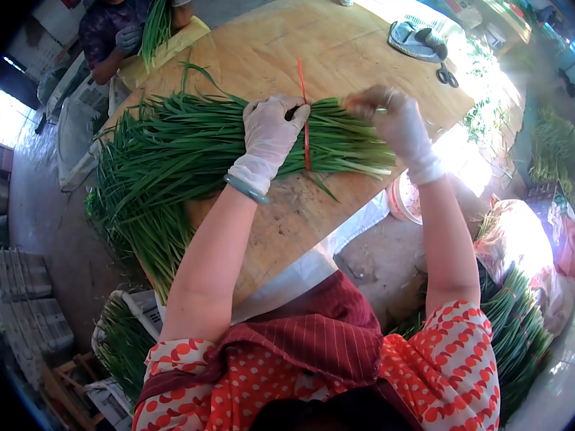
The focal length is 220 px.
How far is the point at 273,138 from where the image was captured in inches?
10.02

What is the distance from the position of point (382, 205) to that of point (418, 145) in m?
0.561

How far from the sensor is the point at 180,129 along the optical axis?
1.120ft

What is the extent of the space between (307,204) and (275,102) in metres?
0.170

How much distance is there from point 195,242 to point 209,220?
32mm

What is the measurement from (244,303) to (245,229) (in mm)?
170

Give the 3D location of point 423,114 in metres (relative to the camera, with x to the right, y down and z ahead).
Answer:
(0.277, -0.210, 0.356)

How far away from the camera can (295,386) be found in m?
0.173

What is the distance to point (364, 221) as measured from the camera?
78.2 cm

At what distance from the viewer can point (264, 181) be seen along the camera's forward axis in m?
0.266

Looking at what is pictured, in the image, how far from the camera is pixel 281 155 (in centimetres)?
26.7

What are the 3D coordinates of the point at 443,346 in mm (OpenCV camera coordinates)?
(161, 140, 157)

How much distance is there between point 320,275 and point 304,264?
1.38 inches

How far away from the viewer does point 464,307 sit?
0.591 ft

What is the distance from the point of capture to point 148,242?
32.9cm

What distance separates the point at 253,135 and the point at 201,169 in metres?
0.117

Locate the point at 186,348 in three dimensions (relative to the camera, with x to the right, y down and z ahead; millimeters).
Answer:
(-100, 128, 170)

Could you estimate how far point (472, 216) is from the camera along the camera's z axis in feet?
2.539
